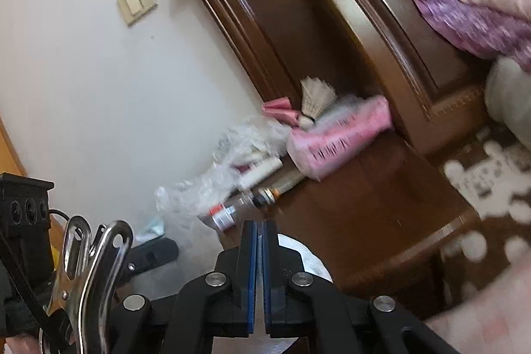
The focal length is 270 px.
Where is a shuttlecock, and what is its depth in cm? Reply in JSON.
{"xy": [319, 95], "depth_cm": 42.1}
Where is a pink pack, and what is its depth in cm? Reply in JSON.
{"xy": [319, 151], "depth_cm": 30.0}
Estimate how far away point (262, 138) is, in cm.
44.6
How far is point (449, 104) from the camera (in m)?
0.282
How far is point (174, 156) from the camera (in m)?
0.608
